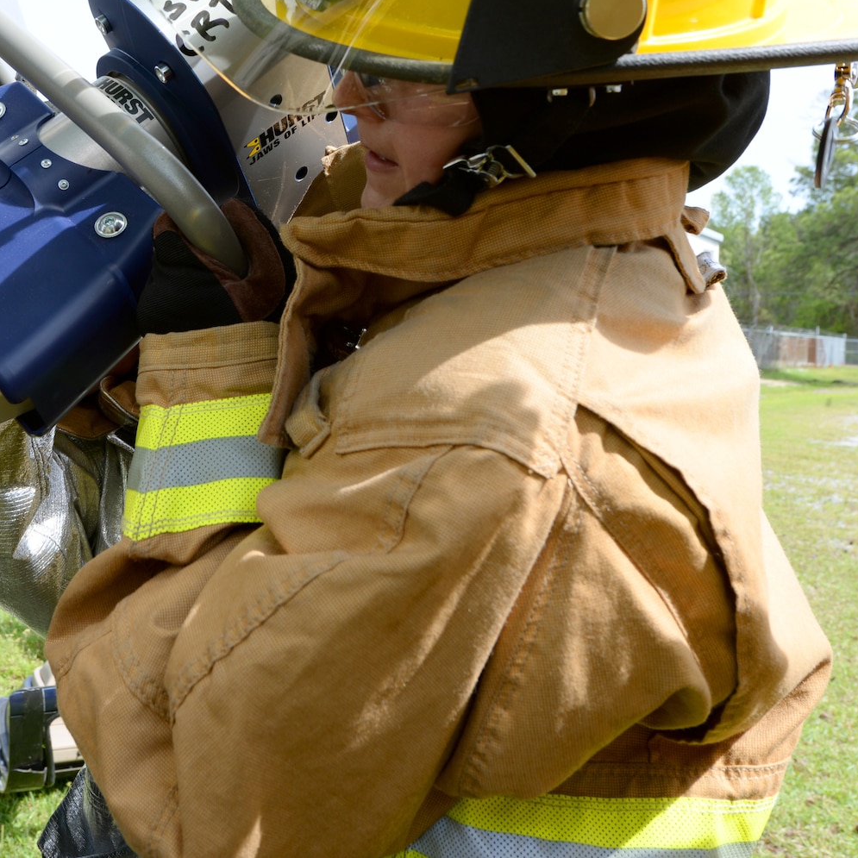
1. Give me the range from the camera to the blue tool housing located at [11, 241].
31.6 inches
